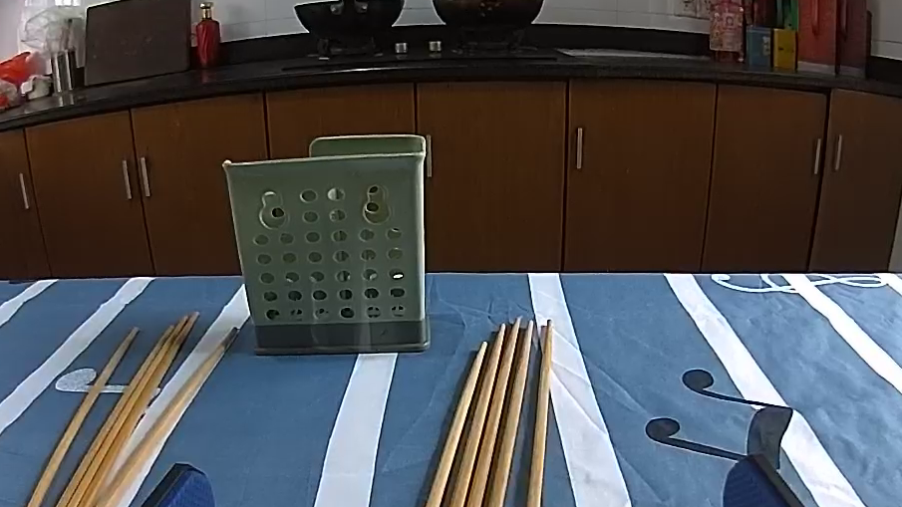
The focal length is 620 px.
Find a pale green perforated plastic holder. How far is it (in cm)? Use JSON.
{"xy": [324, 229], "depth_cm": 40.0}
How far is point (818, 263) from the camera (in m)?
1.727
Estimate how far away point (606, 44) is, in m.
1.971
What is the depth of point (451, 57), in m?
1.547
